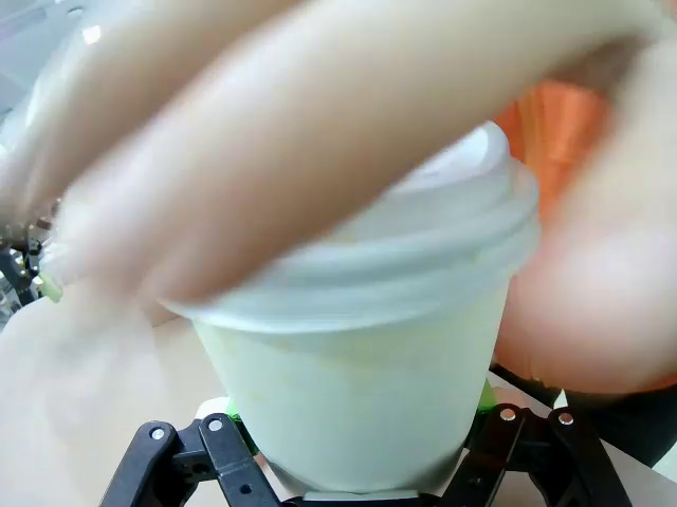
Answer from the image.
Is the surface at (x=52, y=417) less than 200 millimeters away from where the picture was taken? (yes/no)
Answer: no
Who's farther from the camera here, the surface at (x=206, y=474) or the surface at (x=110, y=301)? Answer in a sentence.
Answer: When the surface at (x=206, y=474) and the surface at (x=110, y=301) are compared by camera distance, the farther is the surface at (x=110, y=301).
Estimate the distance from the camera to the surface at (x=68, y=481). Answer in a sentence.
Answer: The camera sees the surface at (x=68, y=481) at a depth of 221 millimeters.
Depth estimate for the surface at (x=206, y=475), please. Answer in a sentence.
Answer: The camera is separated from the surface at (x=206, y=475) by 94 millimeters.
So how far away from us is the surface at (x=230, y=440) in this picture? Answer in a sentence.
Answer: The distance between the lens and the surface at (x=230, y=440) is 90 millimeters.
